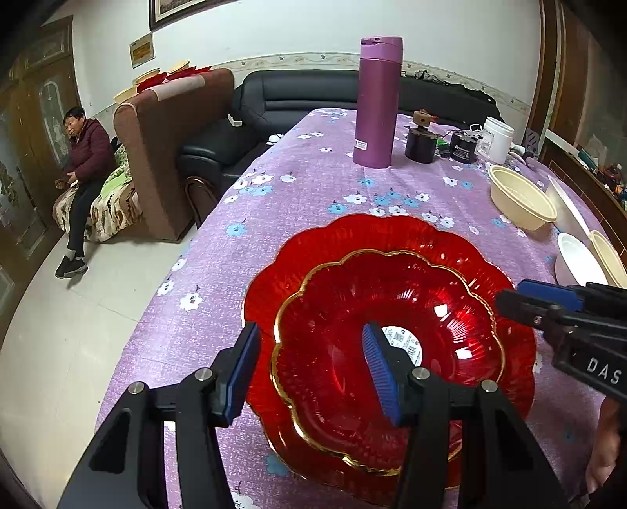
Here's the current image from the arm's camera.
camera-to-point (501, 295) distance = 12 centimeters
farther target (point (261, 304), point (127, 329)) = point (127, 329)
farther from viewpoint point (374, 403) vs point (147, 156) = point (147, 156)
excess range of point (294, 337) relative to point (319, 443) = 6 centimeters
